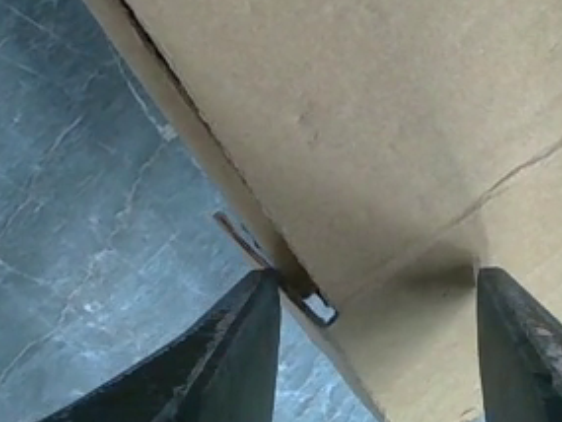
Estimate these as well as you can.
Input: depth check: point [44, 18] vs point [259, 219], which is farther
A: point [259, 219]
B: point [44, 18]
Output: B
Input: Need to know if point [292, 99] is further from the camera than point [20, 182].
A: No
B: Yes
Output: A
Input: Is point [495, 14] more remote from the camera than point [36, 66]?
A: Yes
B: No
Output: B
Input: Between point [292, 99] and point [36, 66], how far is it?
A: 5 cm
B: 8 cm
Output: B
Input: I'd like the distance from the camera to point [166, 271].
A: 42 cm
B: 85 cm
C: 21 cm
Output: C
